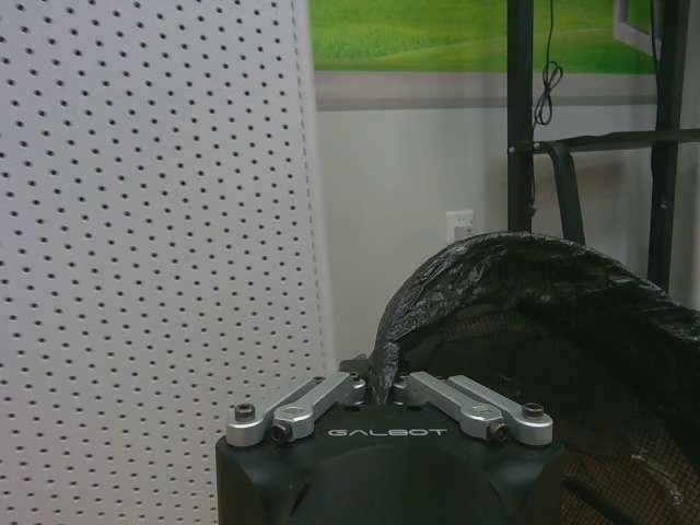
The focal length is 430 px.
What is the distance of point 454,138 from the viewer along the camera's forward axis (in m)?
1.08

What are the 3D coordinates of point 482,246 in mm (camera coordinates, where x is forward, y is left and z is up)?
(252, -77, 14)

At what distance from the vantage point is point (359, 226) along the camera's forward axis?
104.1 centimetres

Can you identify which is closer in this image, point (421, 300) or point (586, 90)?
point (421, 300)

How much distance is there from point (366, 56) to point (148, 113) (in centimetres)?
72.2

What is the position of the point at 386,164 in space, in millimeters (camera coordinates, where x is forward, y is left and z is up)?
(1037, -86, 254)

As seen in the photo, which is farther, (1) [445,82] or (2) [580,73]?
(2) [580,73]

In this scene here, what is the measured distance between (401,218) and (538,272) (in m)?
0.82

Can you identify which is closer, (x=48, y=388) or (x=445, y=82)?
(x=48, y=388)

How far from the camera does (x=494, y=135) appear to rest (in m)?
1.12

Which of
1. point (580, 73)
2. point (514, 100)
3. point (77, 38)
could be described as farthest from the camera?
point (580, 73)

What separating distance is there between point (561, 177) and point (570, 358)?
708mm

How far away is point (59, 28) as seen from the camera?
0.35 meters

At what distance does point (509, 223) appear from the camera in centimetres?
104.7

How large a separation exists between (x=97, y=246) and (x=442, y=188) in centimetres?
86.7

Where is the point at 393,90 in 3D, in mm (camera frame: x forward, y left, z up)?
(1010, -100, 424)

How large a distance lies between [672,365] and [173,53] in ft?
1.49

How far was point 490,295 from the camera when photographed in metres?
0.27

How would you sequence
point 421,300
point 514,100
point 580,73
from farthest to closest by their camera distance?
point 580,73 → point 514,100 → point 421,300

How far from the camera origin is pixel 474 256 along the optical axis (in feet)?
0.82

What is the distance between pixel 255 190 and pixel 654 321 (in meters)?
0.34

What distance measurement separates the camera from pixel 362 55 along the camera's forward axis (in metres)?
0.97

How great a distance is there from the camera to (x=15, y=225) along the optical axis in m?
0.36
